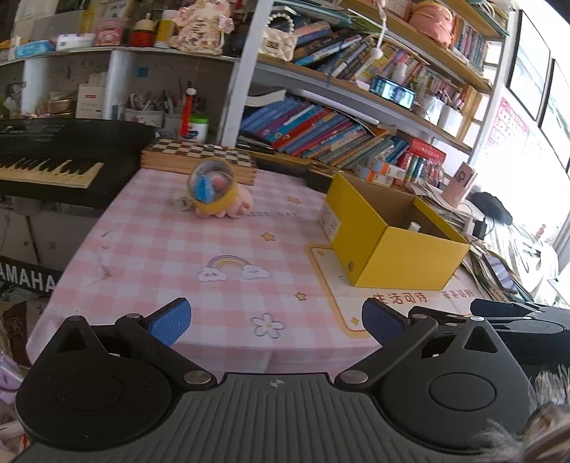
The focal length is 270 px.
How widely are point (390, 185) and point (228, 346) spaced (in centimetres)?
86.5

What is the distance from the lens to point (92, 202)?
427mm

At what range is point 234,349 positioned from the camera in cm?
26.5

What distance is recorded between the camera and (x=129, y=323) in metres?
0.084

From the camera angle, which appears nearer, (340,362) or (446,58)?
(340,362)

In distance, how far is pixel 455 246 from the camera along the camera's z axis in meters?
0.400

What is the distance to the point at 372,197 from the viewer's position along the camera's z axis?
1.841 ft

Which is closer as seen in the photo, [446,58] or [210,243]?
[210,243]

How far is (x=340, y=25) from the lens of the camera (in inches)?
23.21

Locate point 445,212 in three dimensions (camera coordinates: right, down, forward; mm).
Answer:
(571, -81, 758)

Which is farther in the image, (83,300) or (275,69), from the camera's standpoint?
(275,69)

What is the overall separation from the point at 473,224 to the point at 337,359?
802mm

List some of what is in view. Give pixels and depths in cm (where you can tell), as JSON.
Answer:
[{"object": "wooden chessboard box", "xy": [200, 159]}, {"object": "yellow-and-clear helmet", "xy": [214, 192]}, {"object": "black keyboard", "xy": [53, 167], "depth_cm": 43.0}, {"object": "open yellow cardboard box", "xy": [395, 246], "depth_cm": 37.1}]

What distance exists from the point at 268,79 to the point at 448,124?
26.67 inches

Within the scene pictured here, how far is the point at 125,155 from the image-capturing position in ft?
1.733

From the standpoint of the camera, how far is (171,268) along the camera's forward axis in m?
0.334

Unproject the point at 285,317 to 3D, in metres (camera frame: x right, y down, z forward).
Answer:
(0.013, 0.100, 0.320)

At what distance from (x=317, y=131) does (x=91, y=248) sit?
740 millimetres
